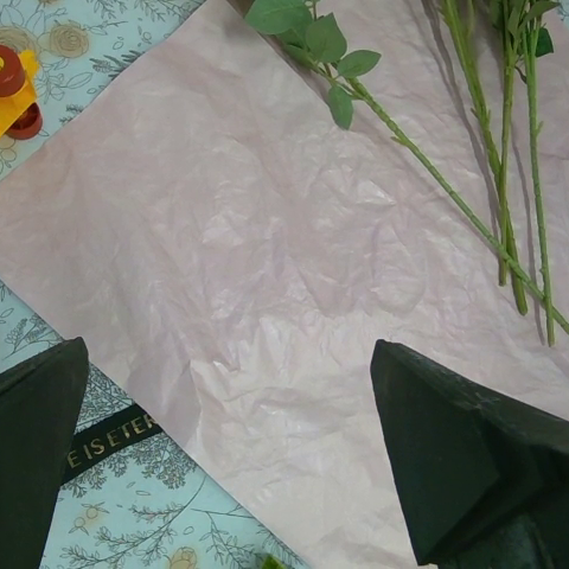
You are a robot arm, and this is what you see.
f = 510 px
[request] Which way to the stem at pixel [357, 85] from the tool tip, left or right? Tell me briefly.
[reply] With the gripper as reference, the stem at pixel [357, 85] sits to the right.
[request] How long is a straight line from the fingertips to the paper at pixel [228, 237]? (in m) Tell me briefly.
[reply] The paper at pixel [228, 237] lies roughly 0.224 m from the fingertips.
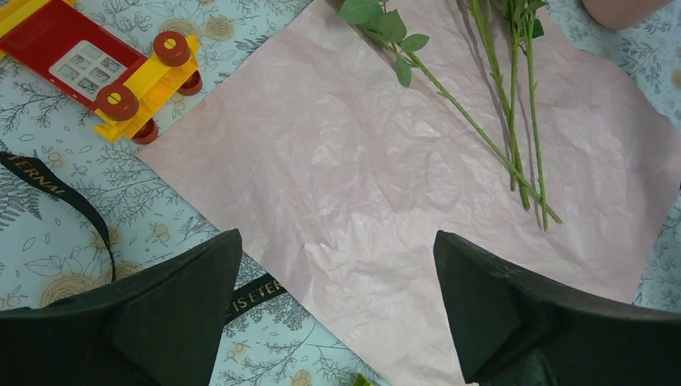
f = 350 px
[request] Which way to the paper at pixel [324, 158] from the tool tip, left or right? Tell me briefly.
[reply] With the gripper as reference, the paper at pixel [324, 158] sits to the left.
[request] How long is a straight line from the fingertips to the stem at pixel [446, 94]? (in m) Tell me briefly.
[reply] The stem at pixel [446, 94] lies roughly 0.312 m from the fingertips.
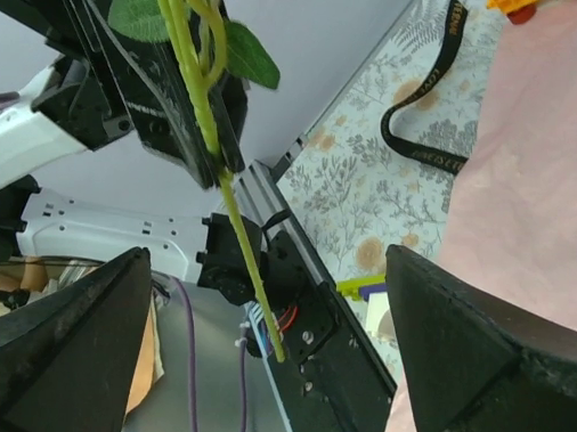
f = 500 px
[request] Which way to the black ribbon at pixel [441, 160] from the tool tip, left or right? Tell me briefly.
[reply] With the gripper as reference, the black ribbon at pixel [441, 160] sits to the right.
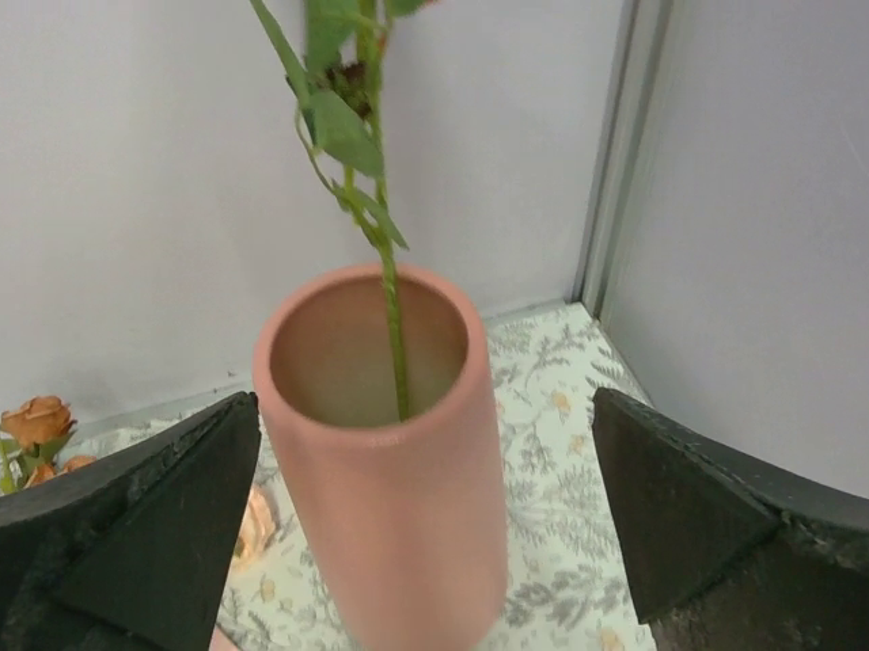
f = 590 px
[request] Which way to the vase at pixel [391, 482] from the tool tip, left or right? Tell me briefly.
[reply] With the gripper as reference, the vase at pixel [391, 482] sits to the left.
